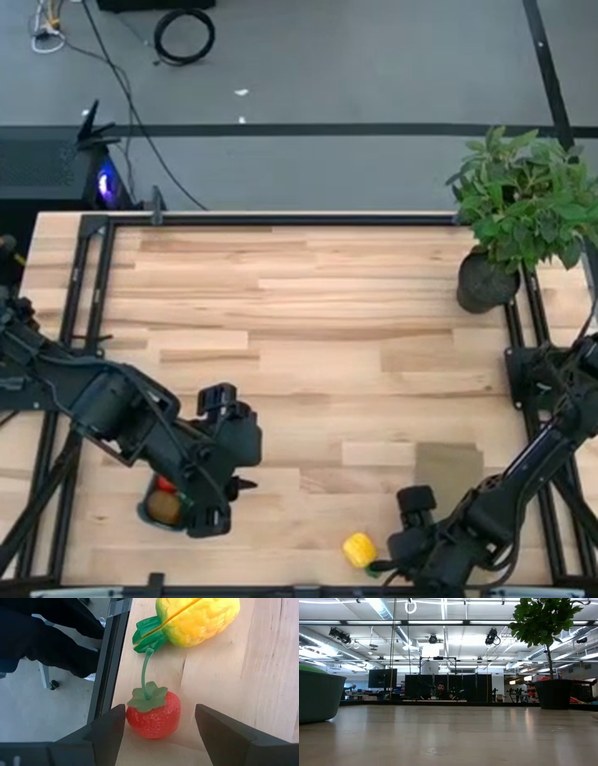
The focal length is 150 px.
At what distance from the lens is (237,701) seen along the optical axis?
0.125 meters

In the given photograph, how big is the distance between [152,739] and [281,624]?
5.58 inches

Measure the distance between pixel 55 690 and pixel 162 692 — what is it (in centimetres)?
112.1

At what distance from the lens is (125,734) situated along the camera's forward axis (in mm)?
128

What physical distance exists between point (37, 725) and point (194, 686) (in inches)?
49.07

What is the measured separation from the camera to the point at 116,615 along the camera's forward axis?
14.1cm

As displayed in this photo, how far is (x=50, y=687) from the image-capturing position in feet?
3.213

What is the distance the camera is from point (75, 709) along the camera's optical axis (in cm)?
99.8

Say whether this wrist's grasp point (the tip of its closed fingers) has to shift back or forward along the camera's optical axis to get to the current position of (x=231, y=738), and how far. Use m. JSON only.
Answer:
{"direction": "back", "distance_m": 0.041}

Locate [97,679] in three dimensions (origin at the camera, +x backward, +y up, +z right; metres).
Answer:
(-0.140, 0.003, -0.046)

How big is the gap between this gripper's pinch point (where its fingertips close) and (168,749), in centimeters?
3.9

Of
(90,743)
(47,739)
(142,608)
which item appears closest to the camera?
(90,743)

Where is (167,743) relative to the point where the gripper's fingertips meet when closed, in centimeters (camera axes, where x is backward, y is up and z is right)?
(-1.7, -3.2, 0.6)

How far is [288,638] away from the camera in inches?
4.74

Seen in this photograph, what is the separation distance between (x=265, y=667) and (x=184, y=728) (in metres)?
0.082

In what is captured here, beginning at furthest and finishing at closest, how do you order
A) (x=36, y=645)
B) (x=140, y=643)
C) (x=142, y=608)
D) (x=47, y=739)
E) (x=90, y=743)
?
(x=47, y=739) → (x=36, y=645) → (x=142, y=608) → (x=140, y=643) → (x=90, y=743)

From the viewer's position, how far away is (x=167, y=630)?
10.3 centimetres

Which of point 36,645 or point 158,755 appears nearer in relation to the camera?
point 158,755

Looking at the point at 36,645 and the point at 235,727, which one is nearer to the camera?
the point at 235,727

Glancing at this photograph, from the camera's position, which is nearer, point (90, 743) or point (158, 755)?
point (90, 743)

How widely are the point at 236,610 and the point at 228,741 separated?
0.082 m

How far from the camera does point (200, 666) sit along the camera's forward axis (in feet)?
0.424

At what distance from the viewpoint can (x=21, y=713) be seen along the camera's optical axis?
41.81 inches

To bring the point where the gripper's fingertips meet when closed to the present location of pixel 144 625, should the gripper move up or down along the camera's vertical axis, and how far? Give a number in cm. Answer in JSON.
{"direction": "up", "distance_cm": 6.1}

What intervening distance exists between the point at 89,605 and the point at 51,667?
502 millimetres

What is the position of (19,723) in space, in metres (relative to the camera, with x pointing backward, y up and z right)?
(-1.064, -0.288, -0.908)

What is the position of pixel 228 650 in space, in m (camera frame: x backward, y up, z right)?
(-0.126, 0.027, 0.068)
